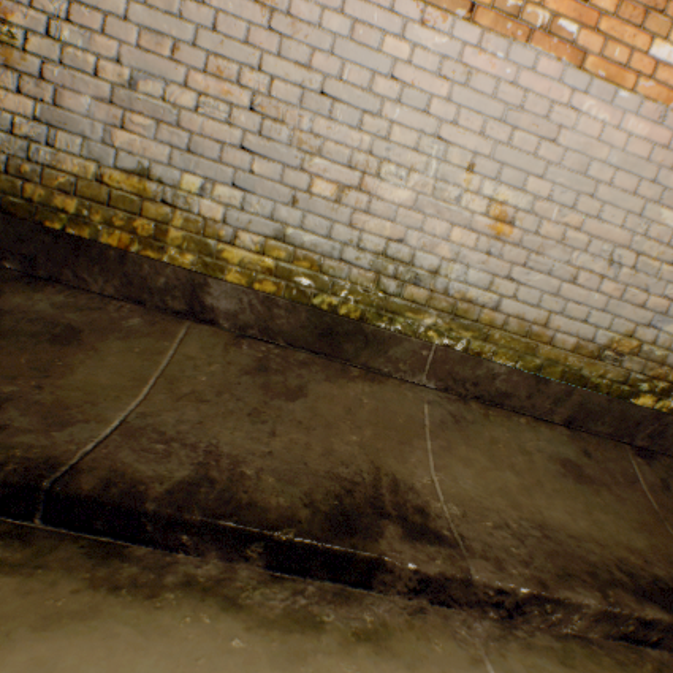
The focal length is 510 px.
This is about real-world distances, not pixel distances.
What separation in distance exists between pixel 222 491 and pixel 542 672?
1.07 metres

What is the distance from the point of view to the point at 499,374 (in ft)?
9.17

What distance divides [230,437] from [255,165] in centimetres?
147

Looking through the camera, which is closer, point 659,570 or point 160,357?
point 659,570

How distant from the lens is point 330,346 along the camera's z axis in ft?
9.01

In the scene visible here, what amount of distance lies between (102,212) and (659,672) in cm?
304

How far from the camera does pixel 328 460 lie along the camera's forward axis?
6.58ft

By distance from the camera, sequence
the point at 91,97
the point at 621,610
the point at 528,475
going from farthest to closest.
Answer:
the point at 91,97 → the point at 528,475 → the point at 621,610

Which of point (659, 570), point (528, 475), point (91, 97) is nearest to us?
point (659, 570)

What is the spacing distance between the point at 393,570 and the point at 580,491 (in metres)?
1.35

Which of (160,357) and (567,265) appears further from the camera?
(567,265)

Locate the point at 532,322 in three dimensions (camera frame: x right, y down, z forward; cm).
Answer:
(114, -7, 288)

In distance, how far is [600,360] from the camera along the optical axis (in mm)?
2921

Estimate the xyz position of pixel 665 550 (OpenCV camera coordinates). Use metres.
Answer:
(1.47, 0.95, 2.04)

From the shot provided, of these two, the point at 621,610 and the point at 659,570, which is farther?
the point at 659,570

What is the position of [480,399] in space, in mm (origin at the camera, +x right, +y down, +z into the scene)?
(827, 371, 2806)

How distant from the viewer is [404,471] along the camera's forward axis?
2.09m

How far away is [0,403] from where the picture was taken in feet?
5.84

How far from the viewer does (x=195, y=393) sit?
2.20 metres

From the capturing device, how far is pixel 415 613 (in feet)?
4.57

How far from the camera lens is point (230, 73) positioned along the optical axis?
8.88 ft

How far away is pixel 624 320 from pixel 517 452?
3.70ft

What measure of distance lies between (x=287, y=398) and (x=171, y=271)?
91cm
